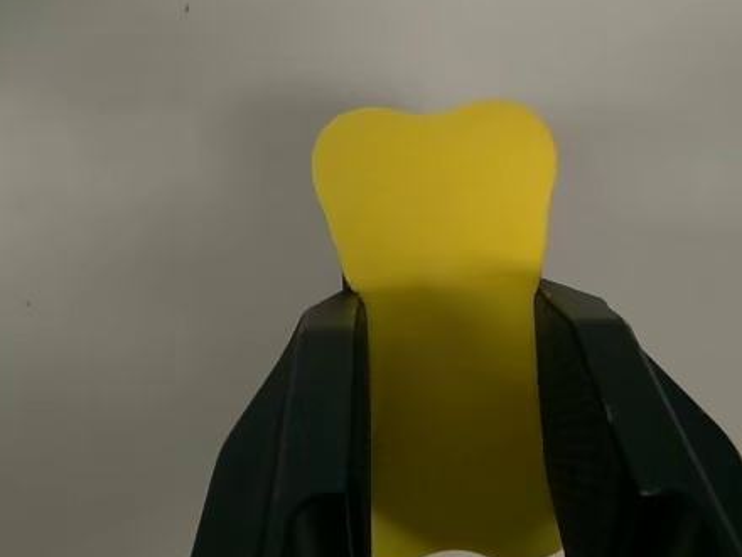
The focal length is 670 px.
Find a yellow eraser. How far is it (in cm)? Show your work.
Pixel: (442, 333)
Opposite edges: (432, 113), (448, 549)
Size in the image = √((448 − 432)² + (549 − 113)²) = 436 px
Real size ≈ 6.0 cm
Depth = focal length × real size / size in the image = 670 × 6.0 / 436 = 9.2 cm
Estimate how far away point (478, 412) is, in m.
0.089
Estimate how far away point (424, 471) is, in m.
0.088
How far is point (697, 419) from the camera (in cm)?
6.8
